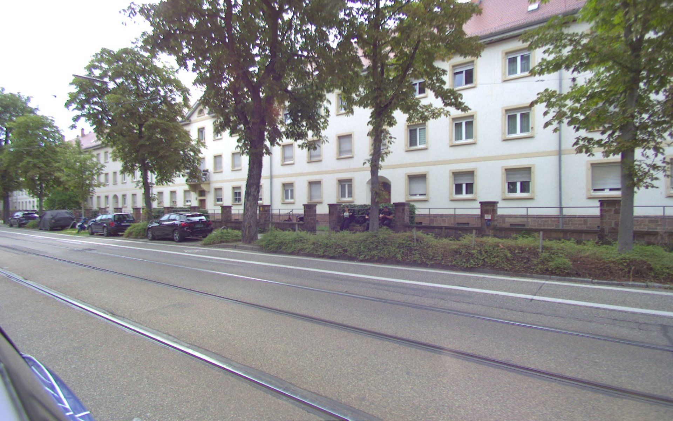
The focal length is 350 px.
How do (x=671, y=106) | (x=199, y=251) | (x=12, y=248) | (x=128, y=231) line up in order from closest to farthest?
(x=671, y=106) < (x=199, y=251) < (x=12, y=248) < (x=128, y=231)

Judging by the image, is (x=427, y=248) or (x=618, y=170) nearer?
(x=427, y=248)

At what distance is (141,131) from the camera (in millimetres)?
20810

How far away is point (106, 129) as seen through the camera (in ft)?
72.6

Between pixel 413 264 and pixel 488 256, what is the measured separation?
1.89 metres

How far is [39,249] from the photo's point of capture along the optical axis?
13.9 meters

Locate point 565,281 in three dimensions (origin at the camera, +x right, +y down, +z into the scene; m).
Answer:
(4.89, 1.47, 7.31)

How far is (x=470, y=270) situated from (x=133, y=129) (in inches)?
806

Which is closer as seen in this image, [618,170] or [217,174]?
[618,170]

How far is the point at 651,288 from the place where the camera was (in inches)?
257

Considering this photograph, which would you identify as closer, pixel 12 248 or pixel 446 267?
pixel 446 267

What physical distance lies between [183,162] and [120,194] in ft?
106

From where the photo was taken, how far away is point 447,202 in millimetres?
20041

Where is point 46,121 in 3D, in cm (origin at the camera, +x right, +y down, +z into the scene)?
(-2723, -817, 3337)

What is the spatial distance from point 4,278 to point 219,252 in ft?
20.1

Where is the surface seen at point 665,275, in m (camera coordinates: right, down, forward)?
(6.51, 1.26, 6.82)

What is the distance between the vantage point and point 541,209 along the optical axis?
17.3 metres

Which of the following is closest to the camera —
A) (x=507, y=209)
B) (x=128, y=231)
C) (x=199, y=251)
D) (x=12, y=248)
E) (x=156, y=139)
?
(x=199, y=251)

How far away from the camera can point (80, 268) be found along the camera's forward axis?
366 inches

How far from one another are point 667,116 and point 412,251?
20.4ft

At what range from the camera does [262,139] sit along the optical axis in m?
14.8

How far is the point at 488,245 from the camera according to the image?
9120mm

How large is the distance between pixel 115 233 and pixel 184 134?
25.0 ft
